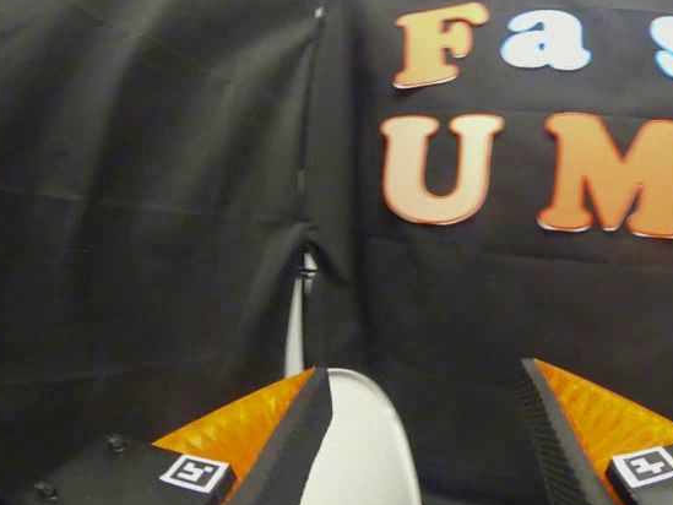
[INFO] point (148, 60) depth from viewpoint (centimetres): 71.5
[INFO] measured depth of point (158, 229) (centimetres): 82.1
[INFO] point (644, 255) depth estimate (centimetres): 68.2
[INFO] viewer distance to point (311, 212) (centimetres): 114.4
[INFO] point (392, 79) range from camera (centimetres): 103.7
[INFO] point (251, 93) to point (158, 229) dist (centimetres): 47.6
